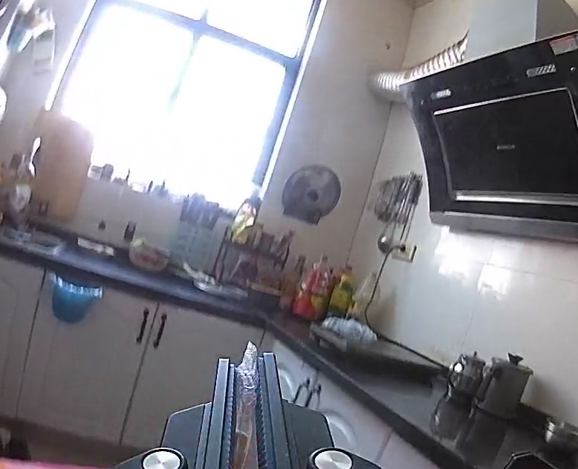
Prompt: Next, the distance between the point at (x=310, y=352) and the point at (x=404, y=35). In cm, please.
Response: 205 centimeters.

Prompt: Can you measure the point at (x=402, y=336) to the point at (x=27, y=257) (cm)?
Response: 146 centimeters.

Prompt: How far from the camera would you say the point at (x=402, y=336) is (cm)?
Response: 182 centimeters.

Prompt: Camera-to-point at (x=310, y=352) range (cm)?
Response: 131 centimeters.

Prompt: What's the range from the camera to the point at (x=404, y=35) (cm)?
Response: 251 centimeters.

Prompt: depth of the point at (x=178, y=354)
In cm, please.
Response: 155 centimeters.

